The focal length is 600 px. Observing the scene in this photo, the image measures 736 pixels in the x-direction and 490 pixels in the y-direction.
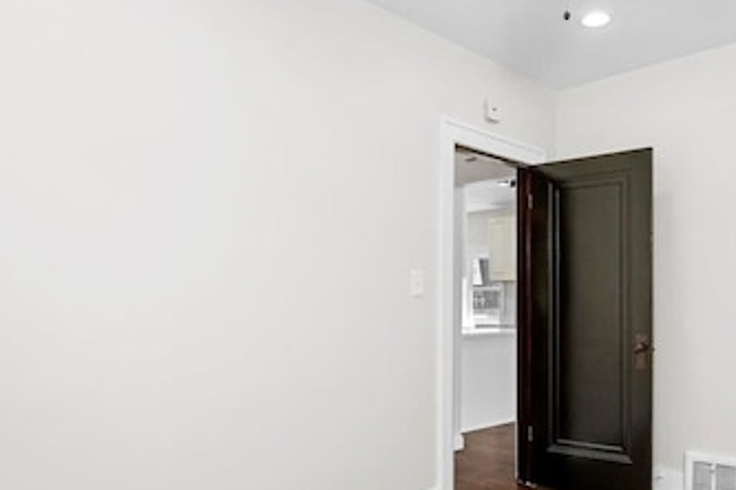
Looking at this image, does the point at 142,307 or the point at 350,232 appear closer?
the point at 142,307

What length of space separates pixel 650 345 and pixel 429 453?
1.48 m

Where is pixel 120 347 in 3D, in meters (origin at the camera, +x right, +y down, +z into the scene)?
(-0.88, 0.39, 2.34)

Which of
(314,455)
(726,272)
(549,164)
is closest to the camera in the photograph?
(314,455)

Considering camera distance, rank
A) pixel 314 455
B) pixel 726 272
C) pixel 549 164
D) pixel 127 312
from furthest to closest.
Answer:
pixel 549 164 > pixel 726 272 > pixel 314 455 > pixel 127 312

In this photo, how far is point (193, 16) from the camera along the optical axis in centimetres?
263

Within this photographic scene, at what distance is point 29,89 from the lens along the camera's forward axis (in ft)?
7.33

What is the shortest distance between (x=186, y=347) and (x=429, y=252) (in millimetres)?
1421

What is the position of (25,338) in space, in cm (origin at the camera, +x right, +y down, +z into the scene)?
(-111, 32, 215)

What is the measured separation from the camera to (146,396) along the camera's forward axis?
2372 millimetres

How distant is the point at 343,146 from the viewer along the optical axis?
10.0 ft

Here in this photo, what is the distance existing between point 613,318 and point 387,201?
1.64m

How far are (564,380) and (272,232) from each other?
2208 mm

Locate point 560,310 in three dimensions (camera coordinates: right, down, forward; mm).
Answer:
(1307, 445, 3866)

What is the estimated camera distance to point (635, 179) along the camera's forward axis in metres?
3.56

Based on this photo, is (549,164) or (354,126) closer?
(354,126)

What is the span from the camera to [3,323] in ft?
6.94

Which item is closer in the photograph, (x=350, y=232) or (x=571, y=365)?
(x=350, y=232)

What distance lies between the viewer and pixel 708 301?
3.39m

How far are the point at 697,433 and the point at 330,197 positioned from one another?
103 inches

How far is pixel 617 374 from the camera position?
3525 mm

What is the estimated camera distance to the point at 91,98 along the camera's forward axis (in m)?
2.36

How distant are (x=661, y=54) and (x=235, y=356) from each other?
121 inches
